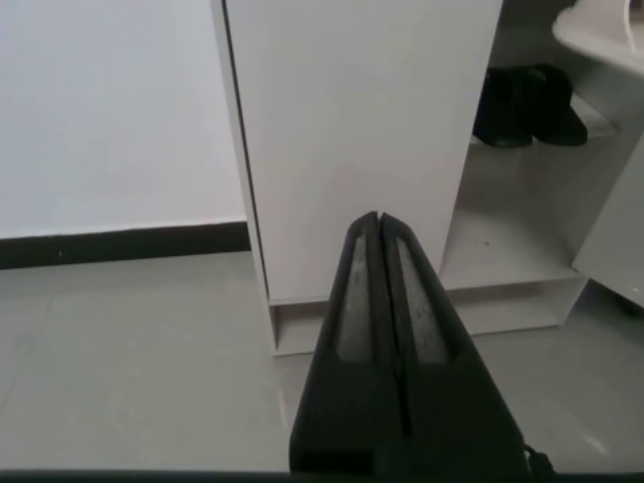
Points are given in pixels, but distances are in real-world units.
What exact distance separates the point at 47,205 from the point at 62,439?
16.19 inches

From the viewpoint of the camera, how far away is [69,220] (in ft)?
2.802

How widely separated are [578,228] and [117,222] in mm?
832

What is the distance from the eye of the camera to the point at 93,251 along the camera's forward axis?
894 millimetres

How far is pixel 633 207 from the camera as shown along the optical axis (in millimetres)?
583

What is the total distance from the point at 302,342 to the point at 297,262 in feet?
0.736

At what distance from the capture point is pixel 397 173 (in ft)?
1.697

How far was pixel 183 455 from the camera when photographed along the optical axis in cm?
64.8

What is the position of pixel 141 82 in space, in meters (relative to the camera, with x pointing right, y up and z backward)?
(-0.281, 0.248, -0.701)

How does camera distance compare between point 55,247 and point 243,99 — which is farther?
point 55,247

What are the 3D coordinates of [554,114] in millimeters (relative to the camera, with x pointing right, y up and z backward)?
(323, 176, -594)

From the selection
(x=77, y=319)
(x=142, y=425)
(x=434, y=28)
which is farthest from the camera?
(x=77, y=319)

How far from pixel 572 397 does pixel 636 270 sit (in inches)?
9.37

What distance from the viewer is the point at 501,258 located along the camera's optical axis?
73.3 cm

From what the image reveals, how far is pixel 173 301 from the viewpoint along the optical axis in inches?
33.24

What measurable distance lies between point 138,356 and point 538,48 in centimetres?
86.1

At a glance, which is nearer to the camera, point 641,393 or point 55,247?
point 641,393

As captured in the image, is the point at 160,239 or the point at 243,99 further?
the point at 160,239

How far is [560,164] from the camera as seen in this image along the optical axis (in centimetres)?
74.8

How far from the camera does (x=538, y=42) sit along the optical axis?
0.724 meters

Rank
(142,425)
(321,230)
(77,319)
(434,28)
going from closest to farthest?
(434,28), (321,230), (142,425), (77,319)

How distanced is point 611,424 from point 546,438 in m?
0.116

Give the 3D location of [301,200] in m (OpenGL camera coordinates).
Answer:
(-0.024, 0.048, -0.522)
